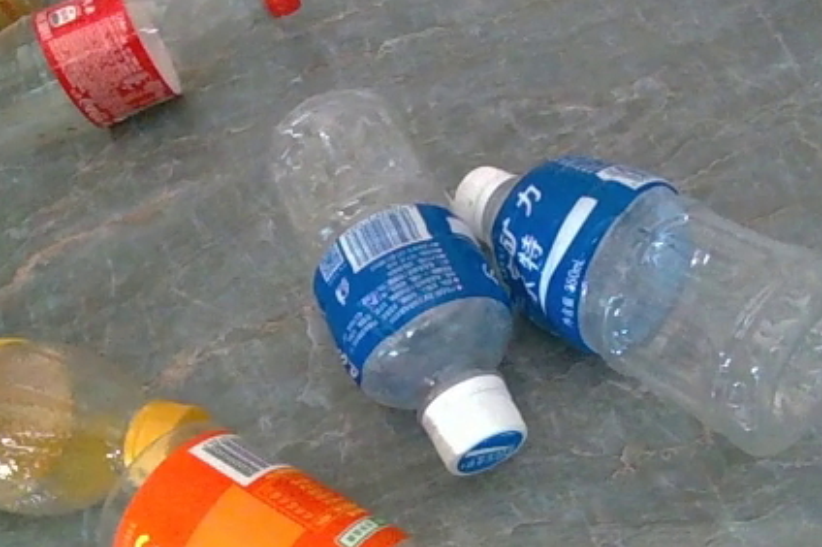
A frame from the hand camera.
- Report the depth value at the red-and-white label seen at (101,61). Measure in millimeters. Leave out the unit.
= 370
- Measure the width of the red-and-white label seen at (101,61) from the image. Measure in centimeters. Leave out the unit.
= 4.4
